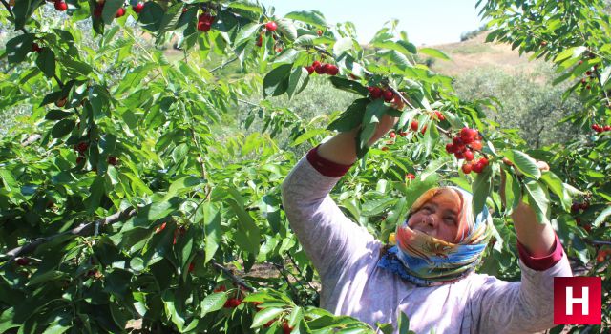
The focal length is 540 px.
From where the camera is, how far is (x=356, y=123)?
150cm

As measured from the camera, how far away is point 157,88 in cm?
245

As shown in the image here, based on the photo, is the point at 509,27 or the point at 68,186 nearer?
the point at 68,186

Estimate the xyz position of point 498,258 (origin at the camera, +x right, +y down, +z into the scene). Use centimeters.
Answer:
(82, 38, 226)

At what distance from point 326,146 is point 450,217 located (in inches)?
18.6

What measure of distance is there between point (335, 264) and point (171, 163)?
1693 millimetres

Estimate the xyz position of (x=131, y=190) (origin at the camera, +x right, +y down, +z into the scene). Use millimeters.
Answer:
(-761, 102, 2344)

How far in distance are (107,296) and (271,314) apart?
0.77 m

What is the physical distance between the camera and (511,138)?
4012 mm

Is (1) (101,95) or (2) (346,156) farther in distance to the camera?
(1) (101,95)

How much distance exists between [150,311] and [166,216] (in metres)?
0.52

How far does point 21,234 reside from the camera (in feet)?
8.20

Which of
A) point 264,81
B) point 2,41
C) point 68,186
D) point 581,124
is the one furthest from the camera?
point 2,41

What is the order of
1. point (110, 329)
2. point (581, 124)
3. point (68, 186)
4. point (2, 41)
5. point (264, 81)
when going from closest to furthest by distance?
1. point (264, 81)
2. point (110, 329)
3. point (68, 186)
4. point (581, 124)
5. point (2, 41)

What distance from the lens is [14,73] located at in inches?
127

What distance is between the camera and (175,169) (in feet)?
8.97

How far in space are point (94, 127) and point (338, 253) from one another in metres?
1.11

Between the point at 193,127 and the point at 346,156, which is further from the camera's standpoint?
the point at 193,127

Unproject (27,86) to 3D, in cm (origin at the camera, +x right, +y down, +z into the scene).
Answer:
(-152, -44, 293)

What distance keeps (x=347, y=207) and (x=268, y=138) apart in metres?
1.36

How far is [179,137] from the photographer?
2.62 metres

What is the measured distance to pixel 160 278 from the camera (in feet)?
6.37

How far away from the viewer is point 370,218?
275 cm
